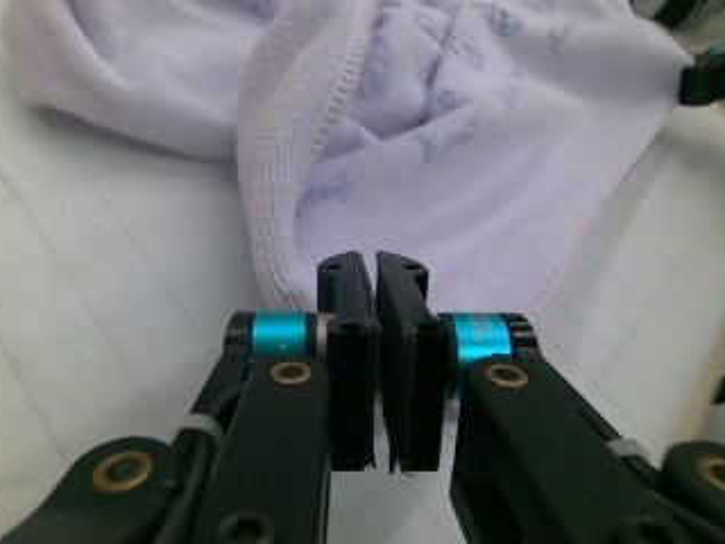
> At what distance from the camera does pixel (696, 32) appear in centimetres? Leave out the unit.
293.3
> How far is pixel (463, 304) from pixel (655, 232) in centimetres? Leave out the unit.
14.0
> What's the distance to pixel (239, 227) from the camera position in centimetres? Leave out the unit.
15.1
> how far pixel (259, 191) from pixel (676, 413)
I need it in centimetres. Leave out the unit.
16.0
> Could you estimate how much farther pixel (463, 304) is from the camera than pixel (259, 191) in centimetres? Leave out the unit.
4.1
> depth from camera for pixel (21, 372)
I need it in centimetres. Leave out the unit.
10.3
